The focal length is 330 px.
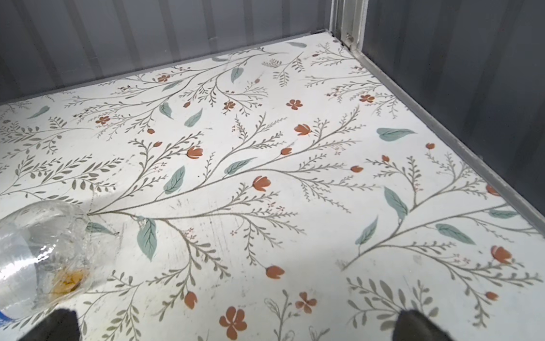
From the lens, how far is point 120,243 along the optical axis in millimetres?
241

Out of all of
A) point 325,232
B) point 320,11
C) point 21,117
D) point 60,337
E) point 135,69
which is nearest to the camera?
point 60,337

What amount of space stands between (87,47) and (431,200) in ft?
1.43

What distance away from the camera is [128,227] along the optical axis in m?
0.25

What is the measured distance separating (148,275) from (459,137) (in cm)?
32.9

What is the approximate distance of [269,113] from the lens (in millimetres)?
339

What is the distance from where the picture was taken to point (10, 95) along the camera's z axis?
41.7 centimetres

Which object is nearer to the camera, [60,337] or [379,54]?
[60,337]

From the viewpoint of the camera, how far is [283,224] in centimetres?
24.9

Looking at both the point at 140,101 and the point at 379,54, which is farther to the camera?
the point at 379,54

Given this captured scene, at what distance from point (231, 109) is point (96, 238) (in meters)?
0.18

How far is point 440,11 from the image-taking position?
33.8 centimetres

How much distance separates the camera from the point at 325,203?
0.26m

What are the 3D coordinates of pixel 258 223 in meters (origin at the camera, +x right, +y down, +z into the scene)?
(-0.012, 0.036, 0.251)

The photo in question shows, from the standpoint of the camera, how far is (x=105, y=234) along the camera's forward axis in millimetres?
247

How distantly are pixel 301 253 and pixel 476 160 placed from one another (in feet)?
0.72

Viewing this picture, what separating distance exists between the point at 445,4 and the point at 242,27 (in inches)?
10.01

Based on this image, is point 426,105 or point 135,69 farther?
point 135,69

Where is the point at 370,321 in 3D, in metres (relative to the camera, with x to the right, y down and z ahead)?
(0.055, 0.081, 0.204)

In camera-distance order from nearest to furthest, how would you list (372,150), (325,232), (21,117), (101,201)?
1. (325,232)
2. (101,201)
3. (372,150)
4. (21,117)

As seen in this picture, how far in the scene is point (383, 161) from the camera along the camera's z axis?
0.29 metres

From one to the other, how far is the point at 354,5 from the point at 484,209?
12.76 inches

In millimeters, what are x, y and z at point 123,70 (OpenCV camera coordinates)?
(-218, -137, 446)
